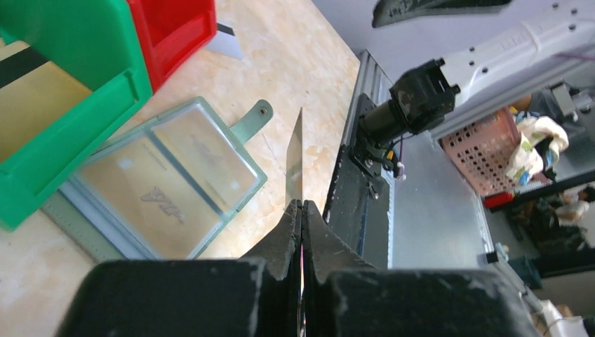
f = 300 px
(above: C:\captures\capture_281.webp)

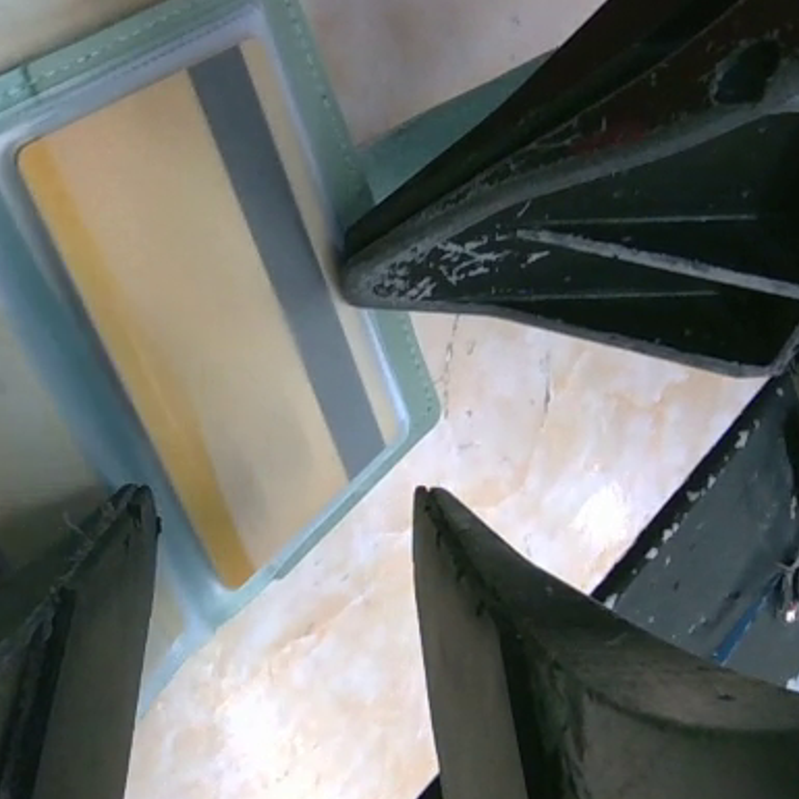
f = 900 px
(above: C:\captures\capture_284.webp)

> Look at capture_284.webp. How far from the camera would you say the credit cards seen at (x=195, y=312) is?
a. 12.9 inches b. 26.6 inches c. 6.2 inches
c
